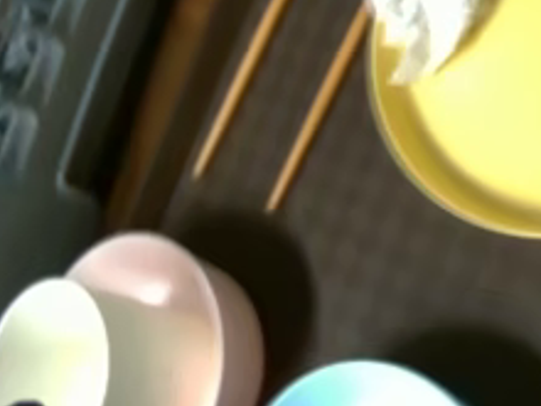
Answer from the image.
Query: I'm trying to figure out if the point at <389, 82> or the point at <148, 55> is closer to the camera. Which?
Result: The point at <389, 82>
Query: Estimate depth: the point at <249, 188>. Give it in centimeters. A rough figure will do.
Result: 43 cm
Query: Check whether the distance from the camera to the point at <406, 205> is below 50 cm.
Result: Yes
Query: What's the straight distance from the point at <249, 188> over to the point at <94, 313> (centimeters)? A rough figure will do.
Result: 11 cm
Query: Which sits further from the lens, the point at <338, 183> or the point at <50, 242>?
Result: The point at <50, 242>
